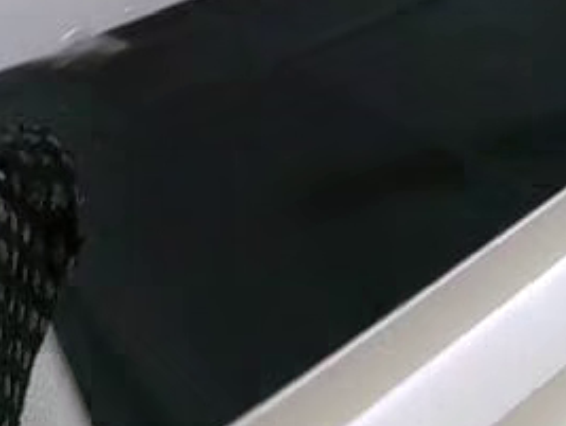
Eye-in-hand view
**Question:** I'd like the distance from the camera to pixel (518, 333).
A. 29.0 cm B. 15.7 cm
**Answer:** A. 29.0 cm

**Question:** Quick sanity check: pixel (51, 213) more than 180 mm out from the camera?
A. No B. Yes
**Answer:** A. No

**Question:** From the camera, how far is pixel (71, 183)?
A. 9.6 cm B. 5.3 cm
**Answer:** A. 9.6 cm

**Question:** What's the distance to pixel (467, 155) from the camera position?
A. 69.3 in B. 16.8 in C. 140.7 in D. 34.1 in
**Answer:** B. 16.8 in

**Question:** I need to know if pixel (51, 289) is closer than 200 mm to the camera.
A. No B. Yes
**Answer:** B. Yes

